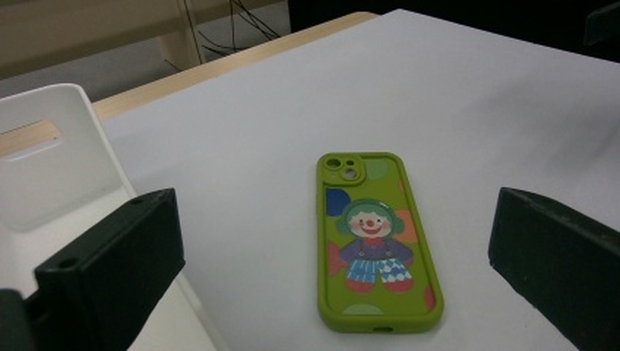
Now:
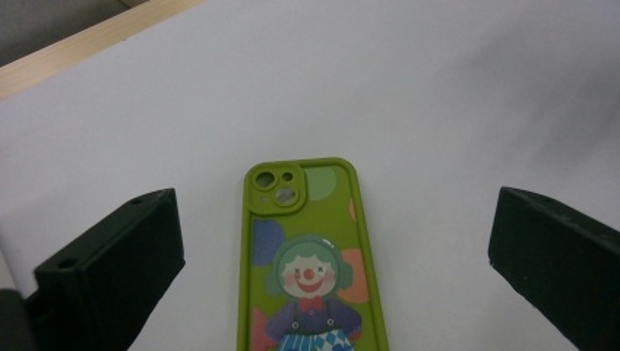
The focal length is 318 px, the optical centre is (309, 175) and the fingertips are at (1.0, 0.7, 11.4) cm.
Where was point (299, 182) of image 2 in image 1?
[359, 166]
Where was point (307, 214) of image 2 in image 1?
[367, 186]
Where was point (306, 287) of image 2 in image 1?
[368, 231]
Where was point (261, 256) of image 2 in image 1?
[332, 210]
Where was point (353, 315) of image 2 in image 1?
[406, 250]
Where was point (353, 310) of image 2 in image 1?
[406, 247]
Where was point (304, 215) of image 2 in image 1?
[365, 187]
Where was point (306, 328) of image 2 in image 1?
[370, 256]
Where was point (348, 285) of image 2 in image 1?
[401, 232]
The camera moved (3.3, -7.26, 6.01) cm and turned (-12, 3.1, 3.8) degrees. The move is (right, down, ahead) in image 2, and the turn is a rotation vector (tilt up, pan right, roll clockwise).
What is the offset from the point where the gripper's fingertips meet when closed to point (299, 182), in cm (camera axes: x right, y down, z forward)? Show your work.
Match in image 1: (359, 166)
Lens distortion: small
Corrected for the turn = (359, 166) rotated by (12, -3.1, -3.8) degrees = (340, 95)
Parallax in y = 95 − 182 = -87 px
Pixels from centre = 95 − 175 = -80 px
Depth = (focal length × move down − pixels from centre × move ahead) / parallax = (318 × (-7.26) − (-80) × 6.01) / (-87) = (-2308.68 − (-480.8)) / (-87) = -1827.88 / (-87) = 21.0 cm
Right of the camera = (x − centre x) × depth / focal length = (299 − 309) × 21.0 / 318 = -0.7 cm
Down from the camera = (y − centre y) × depth / focal length = (182 − 175) × 21.0 / 318 = 0.5 cm
From the fingertips = (right, down, depth) − fingertips = (-0.7, 0.5, 21.0) − (1.0, 0.7, 11.4) = (-1.7, -0.2, 9.6) cm
Would closing now pinch that exact spot? no
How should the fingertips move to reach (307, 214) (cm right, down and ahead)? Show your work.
Match in image 1: (367, 186)
Lens distortion: small
Corrected for the turn = (367, 186) rotated by (12, -3.1, -3.8) degrees = (348, 116)
Parallax in y = 116 − 214 = -98 px
Pixels from centre = 116 − 175 = -59 px
Depth = (focal length × move down − pixels from centre × move ahead) / parallax = (318 × (-7.26) − (-59) × 6.01) / (-98) = (-2308.68 − (-354.59)) / (-98) = -1954.09 / (-98) = 19.9 cm
Right of the camera = (x − centre x) × depth / focal length = (307 − 309) × 19.9 / 318 = -0.1 cm
Down from the camera = (y − centre y) × depth / focal length = (214 − 175) × 19.9 / 318 = 2.4 cm
From the fingertips = (right, down, depth) − fingertips = (-0.1, 2.4, 19.9) − (1.0, 0.7, 11.4) = (-1.1, 1.7, 8.5) cm
Would closing now pinch that exact spot? no
